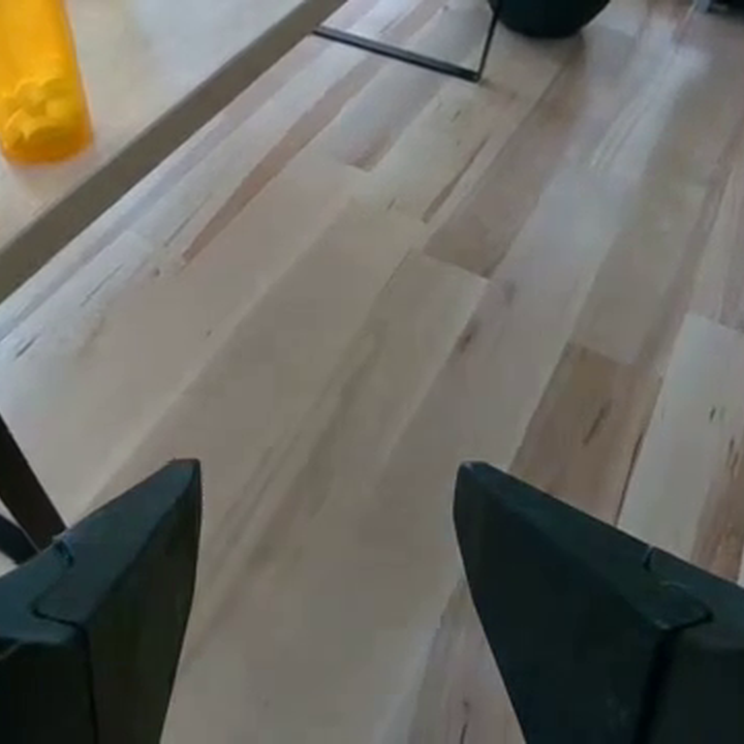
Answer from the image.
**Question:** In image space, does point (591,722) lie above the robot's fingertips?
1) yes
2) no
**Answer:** 2)

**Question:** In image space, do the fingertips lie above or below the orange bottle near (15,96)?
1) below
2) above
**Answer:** 1)

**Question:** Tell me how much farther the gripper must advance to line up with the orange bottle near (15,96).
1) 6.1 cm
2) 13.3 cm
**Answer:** 1)

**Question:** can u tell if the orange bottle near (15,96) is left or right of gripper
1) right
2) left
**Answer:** 2)

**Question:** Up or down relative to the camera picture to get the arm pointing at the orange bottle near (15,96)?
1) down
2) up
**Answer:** 2)

